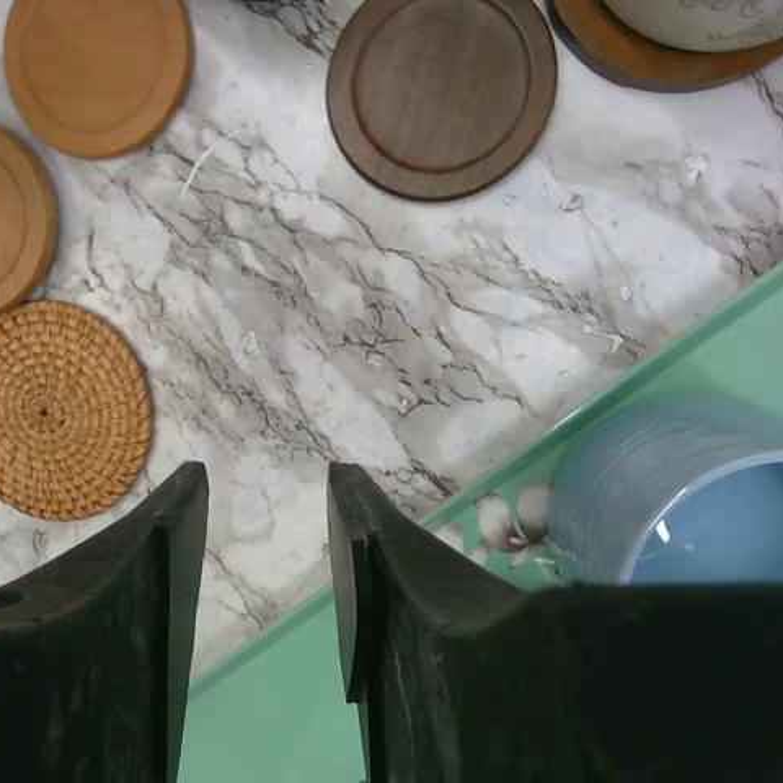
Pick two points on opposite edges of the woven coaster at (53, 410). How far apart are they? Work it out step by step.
True size ≈ 10.7 cm
Edges: (53, 300), (53, 519)
Size in pixels = 519 − 300 = 219 px
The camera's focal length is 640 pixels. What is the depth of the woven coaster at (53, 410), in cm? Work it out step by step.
Depth = focal length × true size / size in pixels = 640 × 10.7 / 219 = 31.3 cm
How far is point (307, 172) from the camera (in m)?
0.274
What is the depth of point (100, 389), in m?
0.302
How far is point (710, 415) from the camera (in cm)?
21.7
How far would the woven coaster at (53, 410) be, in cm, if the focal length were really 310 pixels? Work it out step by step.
Depth = focal length × true size / size in pixels = 310 × 10.7 / 219 = 15.1 cm
